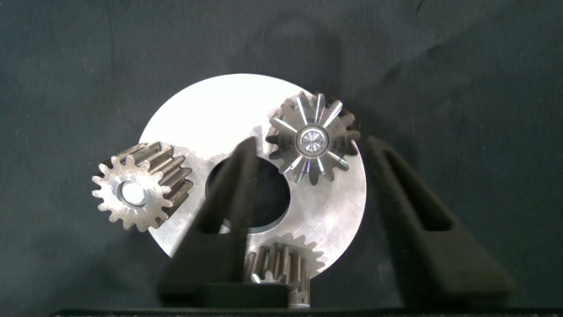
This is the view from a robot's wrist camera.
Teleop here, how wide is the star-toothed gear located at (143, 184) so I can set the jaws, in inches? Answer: ~2 in.
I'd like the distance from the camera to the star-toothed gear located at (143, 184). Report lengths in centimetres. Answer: ~14 cm.
